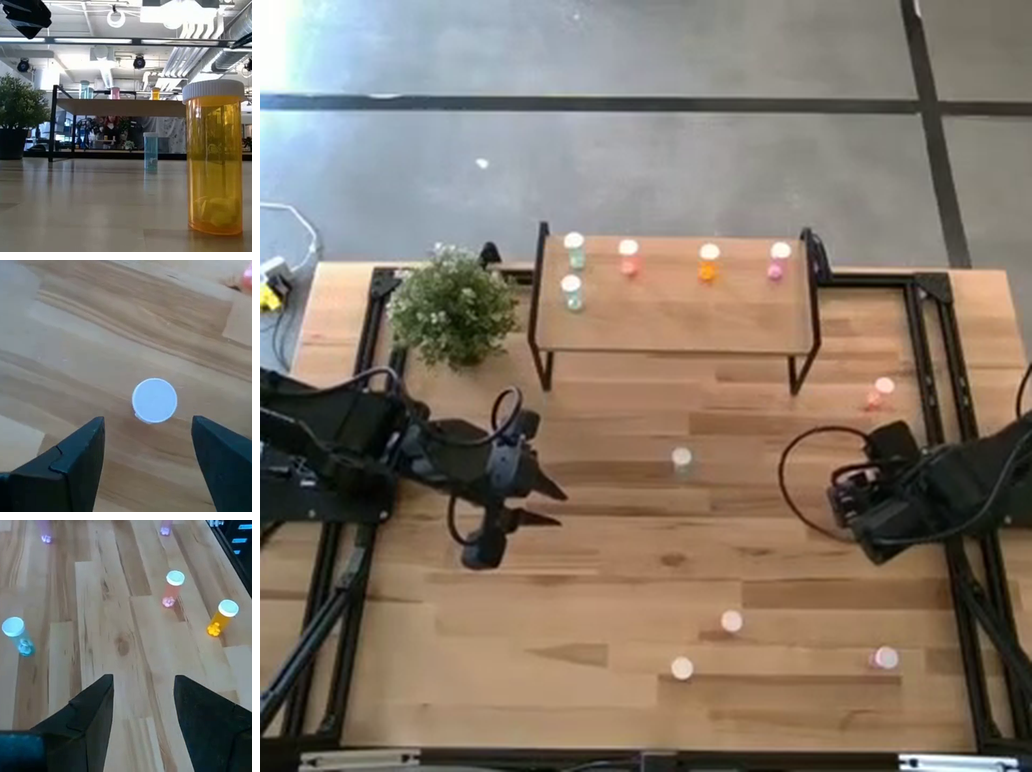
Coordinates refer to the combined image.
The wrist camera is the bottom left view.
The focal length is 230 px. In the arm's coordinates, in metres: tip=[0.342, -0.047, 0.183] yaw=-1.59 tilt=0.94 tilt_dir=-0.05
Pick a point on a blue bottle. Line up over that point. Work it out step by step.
Blue bottle: at (16, 635)
Where the gripper would land: (128, 754)
Offset right in the image ~ -0.142 m
Offset up in the image ~ 0.125 m
Image right, in the arm's axes = (cos(yaw), sin(yaw)) = (cos(-1.59), sin(-1.59)) = (-0.019, -1.000)
Image up, in the arm's axes = (-sin(yaw), cos(yaw)) = (1.000, -0.019)
Move = offset right * image right + offset up * image up = -0.142 * (-0.019, -1.000) + 0.125 * (1.000, -0.019) = (0.128, 0.140) m
Goal = tip + move = (0.342, -0.047) + (0.128, 0.140) = (0.470, 0.093) m
Distance to move = sqrt(0.128**2 + 0.140**2) = 0.190 m
Lined up to begin with (within 0.02 m)? 0.190 >= 0.02, so no
